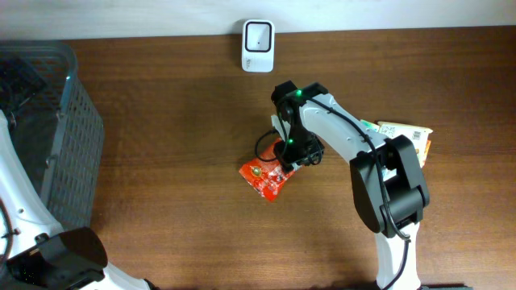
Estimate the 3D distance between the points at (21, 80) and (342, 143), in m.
0.529
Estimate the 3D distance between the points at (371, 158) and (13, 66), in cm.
59.7
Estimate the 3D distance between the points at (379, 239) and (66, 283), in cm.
46.0
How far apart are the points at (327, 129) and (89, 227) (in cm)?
38.8
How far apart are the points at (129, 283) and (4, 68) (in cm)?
40.5
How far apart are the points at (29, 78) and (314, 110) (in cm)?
48.6
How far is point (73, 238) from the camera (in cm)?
43.9
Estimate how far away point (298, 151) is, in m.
0.800
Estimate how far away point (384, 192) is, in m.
0.516
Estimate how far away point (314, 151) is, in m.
0.831
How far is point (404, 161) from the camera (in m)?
0.518
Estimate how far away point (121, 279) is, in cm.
59.7
